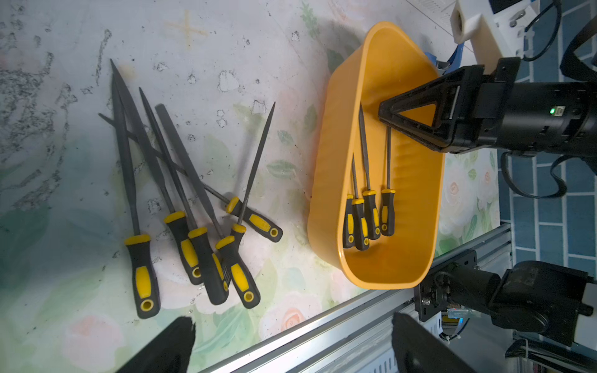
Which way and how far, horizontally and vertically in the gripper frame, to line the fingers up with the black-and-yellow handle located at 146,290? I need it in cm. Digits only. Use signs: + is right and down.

[-11.2, 4.5]

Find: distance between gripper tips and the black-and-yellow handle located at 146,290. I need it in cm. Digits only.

13.0

